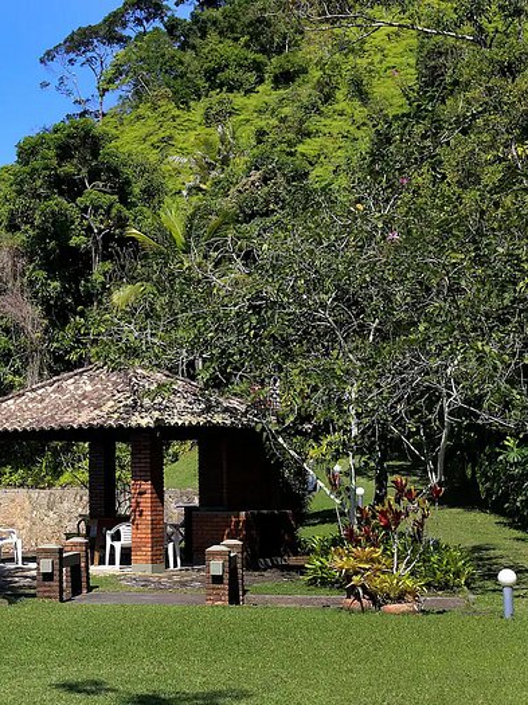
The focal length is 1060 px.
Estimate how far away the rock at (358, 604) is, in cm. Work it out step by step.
Opposite edges: (341, 604), (375, 607)
Actual size ~ 41.5 cm
Apparent size = sqrt((375 - 341)**2 + (607 - 604)**2) = 34 px
Distance = focal length * actual size / apparent size = 1060 * 41.5 / 34 = 1293.8 cm
